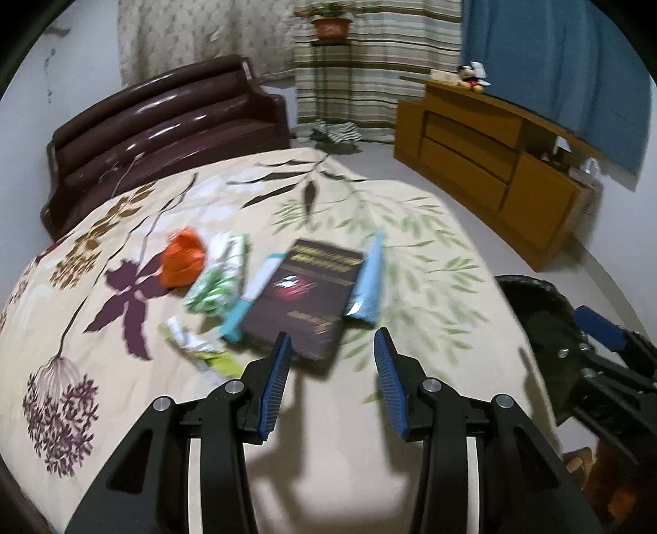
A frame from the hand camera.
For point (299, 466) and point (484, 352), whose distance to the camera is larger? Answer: point (484, 352)
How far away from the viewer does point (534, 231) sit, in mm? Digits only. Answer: 903
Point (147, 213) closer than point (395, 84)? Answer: yes
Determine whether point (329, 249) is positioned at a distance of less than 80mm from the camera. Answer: no
